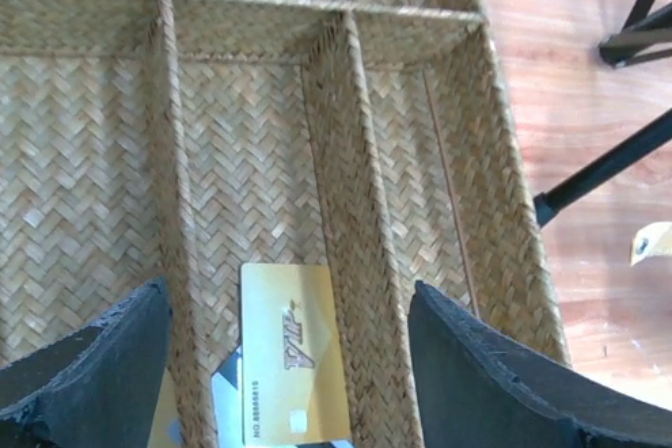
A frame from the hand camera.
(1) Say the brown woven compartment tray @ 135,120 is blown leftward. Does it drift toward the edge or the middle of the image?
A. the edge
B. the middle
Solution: A. the edge
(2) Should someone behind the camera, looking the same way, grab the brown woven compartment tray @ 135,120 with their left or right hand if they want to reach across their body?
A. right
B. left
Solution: A. right
